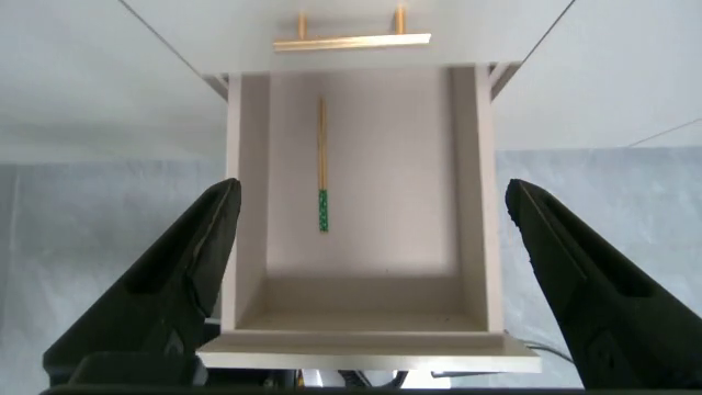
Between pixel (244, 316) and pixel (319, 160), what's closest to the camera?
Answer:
That would be pixel (244, 316).
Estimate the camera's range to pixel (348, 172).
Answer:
About 0.610 m.
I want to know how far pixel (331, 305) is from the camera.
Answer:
0.585 m.
